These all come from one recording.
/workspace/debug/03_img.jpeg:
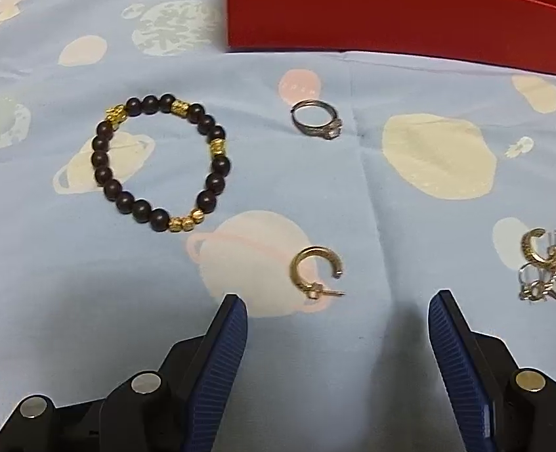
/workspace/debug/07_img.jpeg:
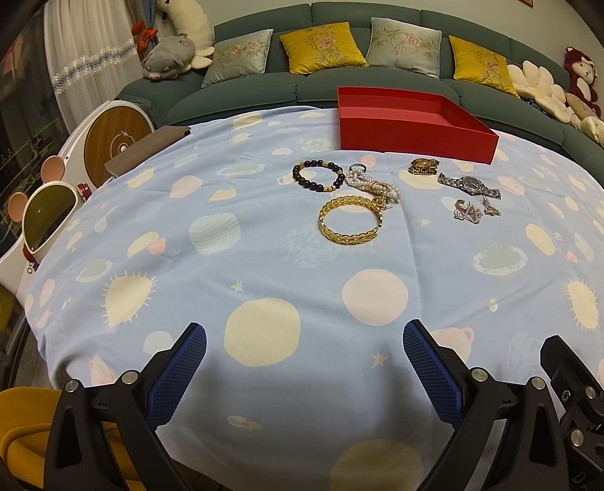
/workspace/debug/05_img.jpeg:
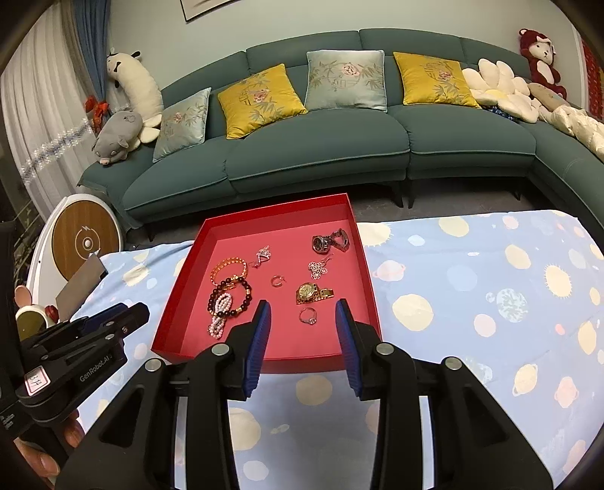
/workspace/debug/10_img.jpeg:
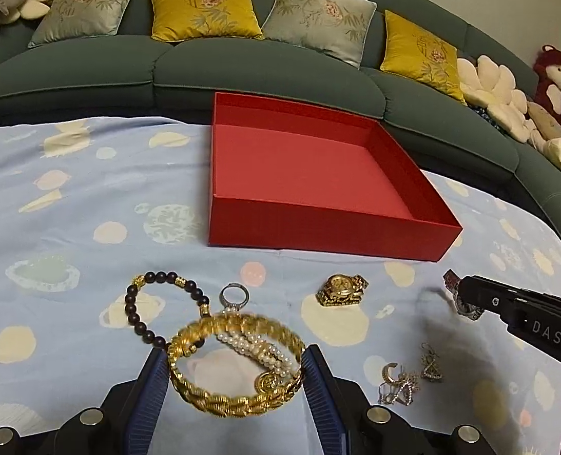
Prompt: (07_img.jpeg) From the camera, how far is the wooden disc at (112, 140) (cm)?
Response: 77.4 cm

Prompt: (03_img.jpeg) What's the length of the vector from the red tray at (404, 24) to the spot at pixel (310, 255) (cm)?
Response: 12.3 cm

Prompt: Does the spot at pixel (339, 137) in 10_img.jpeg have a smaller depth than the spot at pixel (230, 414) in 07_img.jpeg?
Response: no

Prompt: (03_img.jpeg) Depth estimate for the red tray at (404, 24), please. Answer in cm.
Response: 17.4 cm

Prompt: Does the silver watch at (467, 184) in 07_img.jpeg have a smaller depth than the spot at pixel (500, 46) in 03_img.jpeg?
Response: no

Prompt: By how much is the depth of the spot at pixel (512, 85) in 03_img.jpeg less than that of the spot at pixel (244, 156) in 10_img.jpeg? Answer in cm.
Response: 17.7 cm

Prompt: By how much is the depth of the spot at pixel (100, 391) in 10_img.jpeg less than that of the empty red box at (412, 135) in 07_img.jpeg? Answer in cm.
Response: 13.1 cm

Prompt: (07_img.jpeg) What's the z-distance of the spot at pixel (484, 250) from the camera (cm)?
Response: 17.3 cm

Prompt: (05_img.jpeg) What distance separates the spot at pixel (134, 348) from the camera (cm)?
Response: 25.9 cm

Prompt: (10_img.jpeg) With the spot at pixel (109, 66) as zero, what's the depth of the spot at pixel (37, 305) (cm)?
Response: -59.0 cm

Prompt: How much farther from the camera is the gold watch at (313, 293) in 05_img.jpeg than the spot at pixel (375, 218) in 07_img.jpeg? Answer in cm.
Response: 4.6 cm

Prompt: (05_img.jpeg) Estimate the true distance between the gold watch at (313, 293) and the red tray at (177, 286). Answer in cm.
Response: 17.8 cm

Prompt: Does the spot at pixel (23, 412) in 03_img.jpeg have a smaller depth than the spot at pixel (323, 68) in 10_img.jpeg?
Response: yes

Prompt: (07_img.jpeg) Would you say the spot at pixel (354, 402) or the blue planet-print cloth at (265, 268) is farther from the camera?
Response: the blue planet-print cloth at (265, 268)

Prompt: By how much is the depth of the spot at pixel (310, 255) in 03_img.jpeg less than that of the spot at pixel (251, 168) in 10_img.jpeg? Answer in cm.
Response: 20.6 cm

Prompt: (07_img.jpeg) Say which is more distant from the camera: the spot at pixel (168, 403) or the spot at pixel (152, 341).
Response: the spot at pixel (152, 341)

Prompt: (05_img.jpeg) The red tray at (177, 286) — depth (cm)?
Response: 27.3 cm

